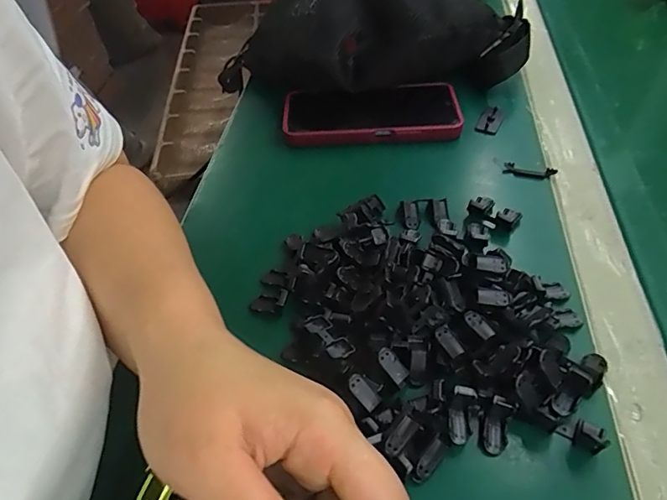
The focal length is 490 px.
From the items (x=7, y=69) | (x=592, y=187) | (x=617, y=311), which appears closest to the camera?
(x=7, y=69)

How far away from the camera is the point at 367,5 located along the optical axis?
18.73 inches

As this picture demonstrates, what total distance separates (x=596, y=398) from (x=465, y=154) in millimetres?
245

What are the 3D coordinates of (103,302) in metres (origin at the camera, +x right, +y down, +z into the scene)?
(-0.118, 0.027, 0.252)

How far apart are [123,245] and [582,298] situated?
0.287 meters

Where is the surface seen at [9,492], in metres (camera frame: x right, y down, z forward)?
(-0.125, 0.093, 0.189)

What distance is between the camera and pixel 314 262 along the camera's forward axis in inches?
13.34

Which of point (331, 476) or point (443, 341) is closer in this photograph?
point (331, 476)

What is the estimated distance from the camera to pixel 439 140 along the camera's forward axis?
17.79 inches

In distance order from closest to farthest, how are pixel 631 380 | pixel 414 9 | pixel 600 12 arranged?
pixel 631 380 < pixel 414 9 < pixel 600 12

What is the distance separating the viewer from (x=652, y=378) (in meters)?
0.285

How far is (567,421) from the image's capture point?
26.7 centimetres

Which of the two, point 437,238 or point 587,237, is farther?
point 587,237

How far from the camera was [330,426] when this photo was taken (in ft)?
0.567

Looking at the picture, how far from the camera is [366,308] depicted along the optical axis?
30.4 centimetres

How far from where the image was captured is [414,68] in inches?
19.02

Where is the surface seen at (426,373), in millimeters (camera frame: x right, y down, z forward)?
(55, 73, 290)

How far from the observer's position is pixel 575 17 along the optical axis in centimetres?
87.5

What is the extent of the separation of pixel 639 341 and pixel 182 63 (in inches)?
36.48

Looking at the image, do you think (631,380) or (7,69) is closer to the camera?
(7,69)

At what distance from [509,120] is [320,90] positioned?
185mm

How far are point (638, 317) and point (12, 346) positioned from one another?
0.343 metres

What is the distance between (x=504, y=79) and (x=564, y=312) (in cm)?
26.4
